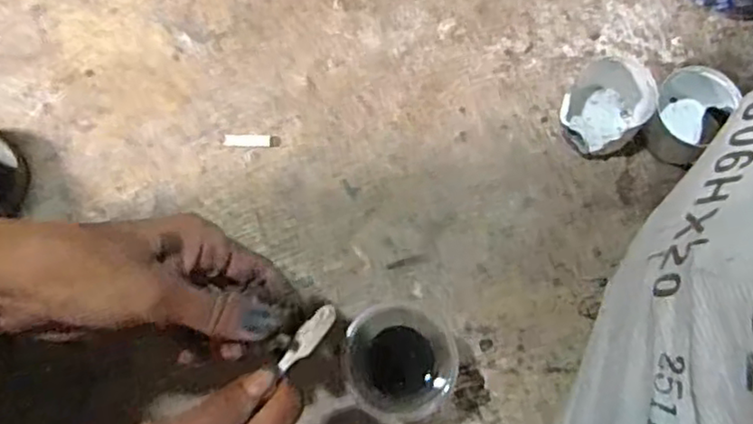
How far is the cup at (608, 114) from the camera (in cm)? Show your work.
Opposite edges: (607, 57), (607, 158)
Physical span ≈ 8.1 cm
Span in the image = 158 - 57 = 101 px
Focal length ≈ 660 px
Depth = focal length * physical span / span in the image = 660 * 8.1 / 101 = 52.9 cm
